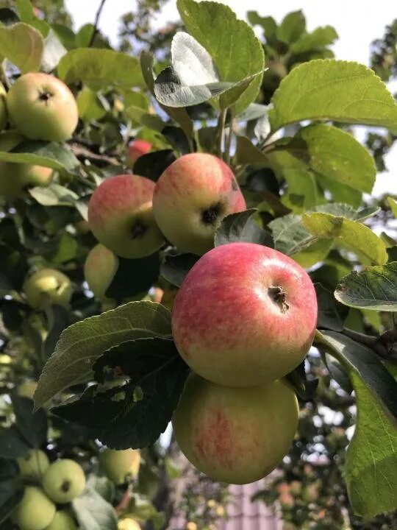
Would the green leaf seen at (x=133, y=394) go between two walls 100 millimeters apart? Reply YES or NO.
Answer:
YES.
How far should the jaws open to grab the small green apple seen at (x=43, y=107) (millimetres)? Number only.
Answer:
52
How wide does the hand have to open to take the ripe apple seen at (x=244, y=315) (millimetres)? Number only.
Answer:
67
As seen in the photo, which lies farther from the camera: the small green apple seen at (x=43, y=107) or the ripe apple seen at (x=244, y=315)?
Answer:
small green apple
